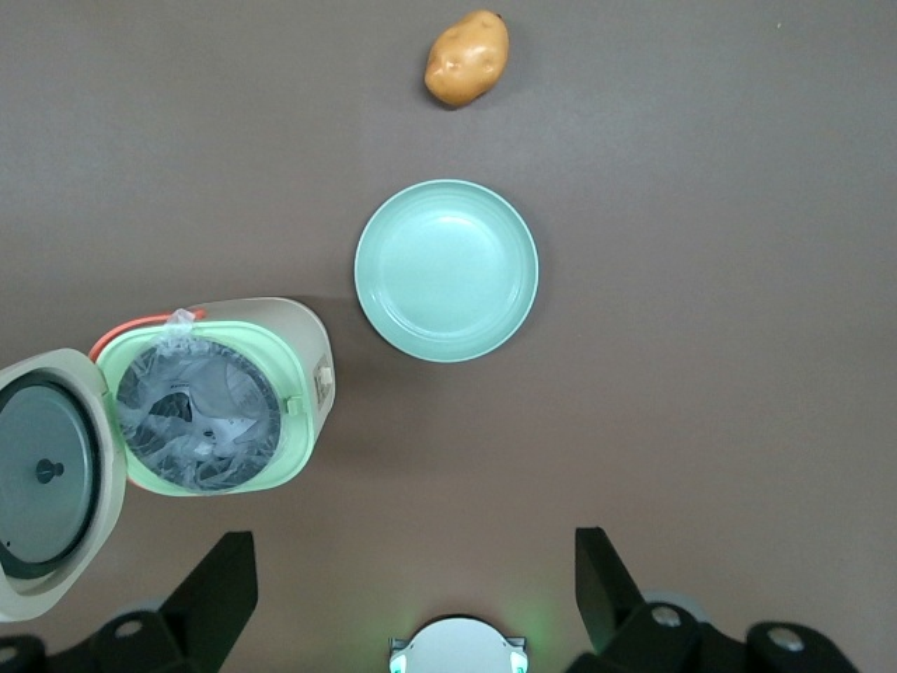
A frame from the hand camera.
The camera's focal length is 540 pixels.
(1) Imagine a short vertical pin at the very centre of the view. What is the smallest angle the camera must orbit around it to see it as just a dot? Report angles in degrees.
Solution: 15
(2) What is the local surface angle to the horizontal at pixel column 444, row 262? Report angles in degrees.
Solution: 1
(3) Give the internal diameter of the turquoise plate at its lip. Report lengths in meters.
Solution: 0.185
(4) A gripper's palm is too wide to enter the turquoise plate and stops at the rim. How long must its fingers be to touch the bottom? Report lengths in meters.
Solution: 0.016
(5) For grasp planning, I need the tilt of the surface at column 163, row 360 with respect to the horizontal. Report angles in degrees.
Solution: 7
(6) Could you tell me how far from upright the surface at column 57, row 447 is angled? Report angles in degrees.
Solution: 2
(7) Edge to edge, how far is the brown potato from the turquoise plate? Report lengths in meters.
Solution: 0.073
